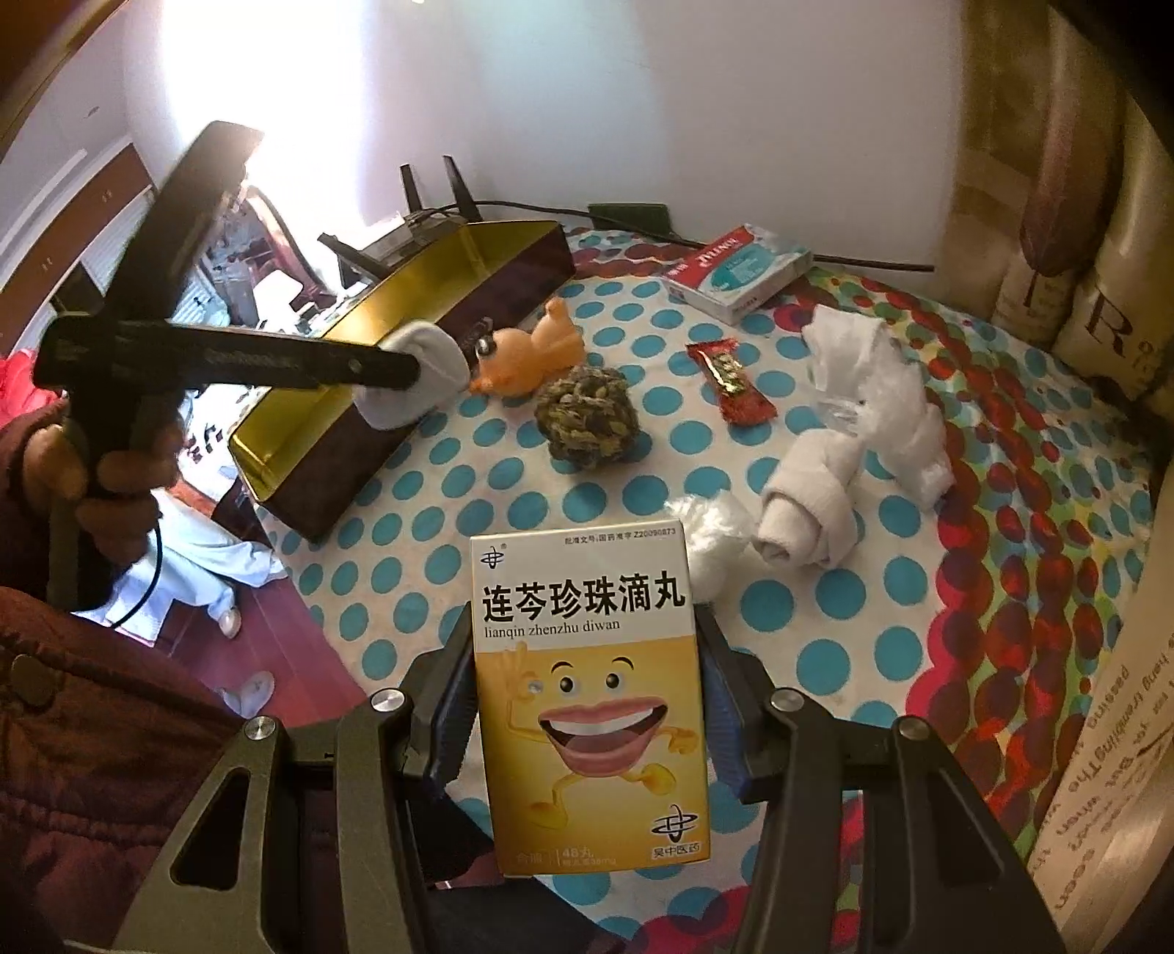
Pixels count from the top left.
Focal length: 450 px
To grasp the woven ball, the gripper must open about 0.05 m.
When the woven ball and the orange toy are compared by distance to the camera, the closer is the woven ball.
The real-world distance between the woven ball @ (x=585, y=412) and the orange toy @ (x=515, y=362) is approximately 0.08 m.
